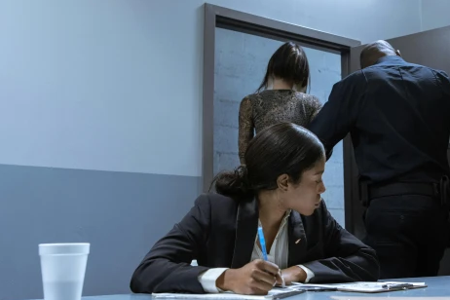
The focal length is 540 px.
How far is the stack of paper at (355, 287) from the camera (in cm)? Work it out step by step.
Edge pixels: (286, 287), (425, 284)
Physical size ~ 33.0 cm
Size in the image = sqrt((425 - 286)**2 + (287 - 284)**2) = 139 px
Distance = focal length * physical size / size in the image = 540 * 33.0 / 139 = 128.2 cm
